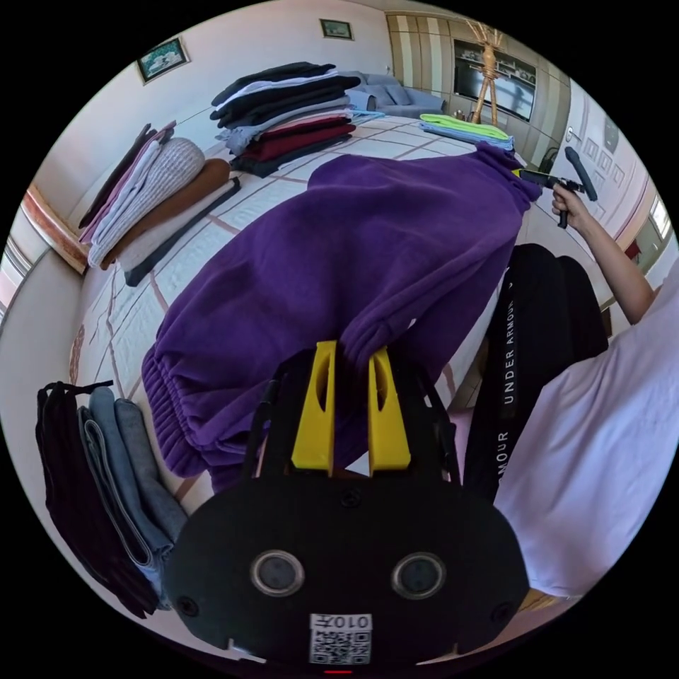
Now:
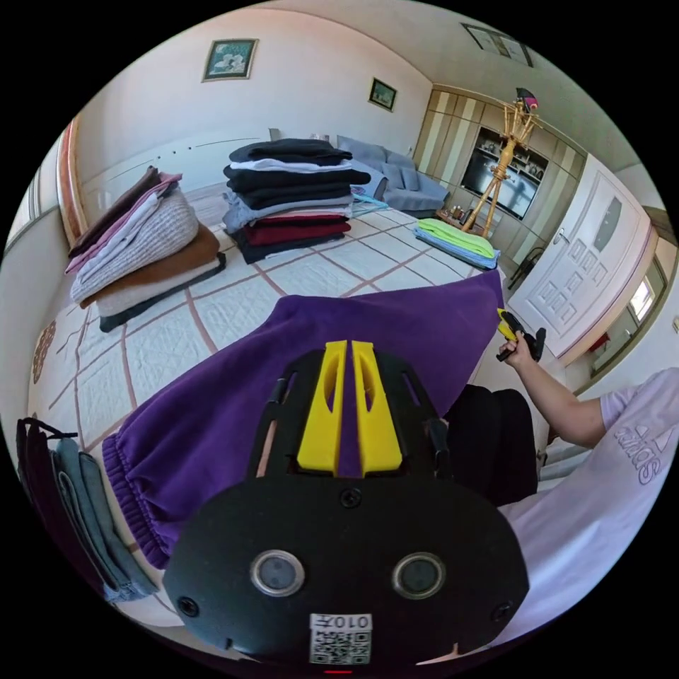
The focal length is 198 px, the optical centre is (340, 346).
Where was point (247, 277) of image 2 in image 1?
[266, 184]
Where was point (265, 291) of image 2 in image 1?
[289, 186]
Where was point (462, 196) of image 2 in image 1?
[460, 103]
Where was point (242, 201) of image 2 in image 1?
[240, 126]
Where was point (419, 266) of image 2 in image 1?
[436, 147]
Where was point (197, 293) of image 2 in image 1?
[220, 212]
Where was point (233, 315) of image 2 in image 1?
[262, 209]
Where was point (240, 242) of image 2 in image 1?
[249, 165]
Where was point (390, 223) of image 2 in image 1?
[393, 124]
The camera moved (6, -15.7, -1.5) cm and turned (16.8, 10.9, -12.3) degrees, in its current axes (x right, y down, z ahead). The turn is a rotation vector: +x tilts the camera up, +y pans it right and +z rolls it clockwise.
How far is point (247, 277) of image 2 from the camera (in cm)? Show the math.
In image 1: (266, 184)
Lens distortion: too large to triangulate
Depth by eye ≈ 50.2 cm
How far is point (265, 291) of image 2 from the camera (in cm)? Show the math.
In image 1: (289, 186)
Lens distortion: too large to triangulate
Depth by eye ≈ 47.7 cm
